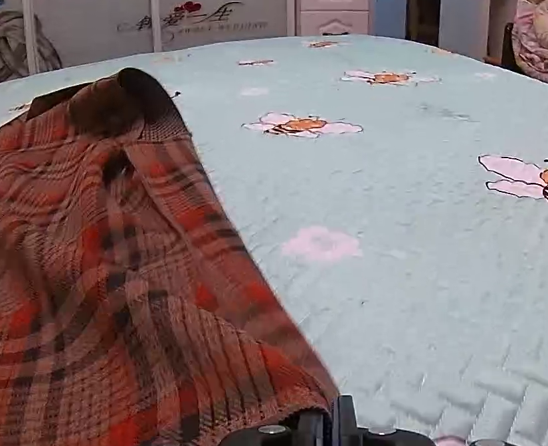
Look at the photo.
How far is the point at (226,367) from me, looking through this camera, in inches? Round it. 7 inches
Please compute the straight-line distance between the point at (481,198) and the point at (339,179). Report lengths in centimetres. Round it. 13 centimetres
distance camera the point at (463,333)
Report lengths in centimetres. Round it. 24 centimetres
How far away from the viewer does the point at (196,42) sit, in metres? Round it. 2.40 metres
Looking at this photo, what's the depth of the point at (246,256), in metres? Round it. 0.29 metres
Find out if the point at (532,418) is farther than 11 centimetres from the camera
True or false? True
